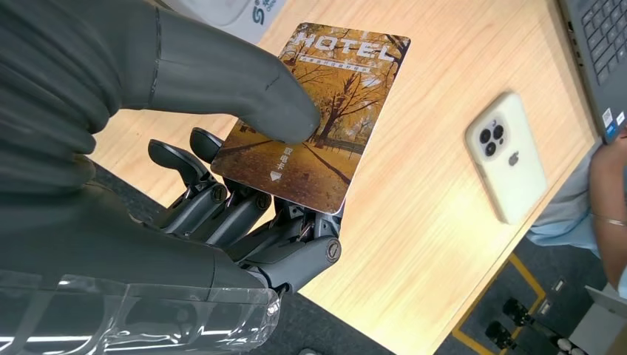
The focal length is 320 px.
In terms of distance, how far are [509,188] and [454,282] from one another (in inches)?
5.44

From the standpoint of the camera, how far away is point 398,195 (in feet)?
1.104

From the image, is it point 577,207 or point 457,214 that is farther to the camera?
point 577,207

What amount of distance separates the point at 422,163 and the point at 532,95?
0.173 m

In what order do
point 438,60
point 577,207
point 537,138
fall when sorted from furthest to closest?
point 577,207
point 537,138
point 438,60

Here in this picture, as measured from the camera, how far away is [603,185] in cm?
64.1

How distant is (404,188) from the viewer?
33.7 cm

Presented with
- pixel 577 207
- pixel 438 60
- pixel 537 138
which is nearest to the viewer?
pixel 438 60

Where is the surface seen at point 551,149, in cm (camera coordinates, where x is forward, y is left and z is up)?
(42.0, -31.8, 4.3)

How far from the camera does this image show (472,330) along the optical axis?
177.7 centimetres

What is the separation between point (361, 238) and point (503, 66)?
24.4cm

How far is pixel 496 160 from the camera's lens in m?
0.364

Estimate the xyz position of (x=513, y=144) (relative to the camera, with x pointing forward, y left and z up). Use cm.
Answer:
(36.9, -23.5, 4.4)

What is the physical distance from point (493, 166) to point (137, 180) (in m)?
0.364

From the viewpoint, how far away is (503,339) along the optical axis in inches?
65.47

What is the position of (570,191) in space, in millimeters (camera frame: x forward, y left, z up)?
(696, -570, -22)

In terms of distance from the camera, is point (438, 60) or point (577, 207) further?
point (577, 207)

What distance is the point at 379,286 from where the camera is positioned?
1.190 ft

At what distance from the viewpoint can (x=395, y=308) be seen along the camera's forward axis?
38.3cm

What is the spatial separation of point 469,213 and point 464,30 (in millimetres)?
207

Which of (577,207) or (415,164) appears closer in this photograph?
(415,164)

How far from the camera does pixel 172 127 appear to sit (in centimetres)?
23.6

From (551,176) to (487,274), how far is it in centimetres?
16.3
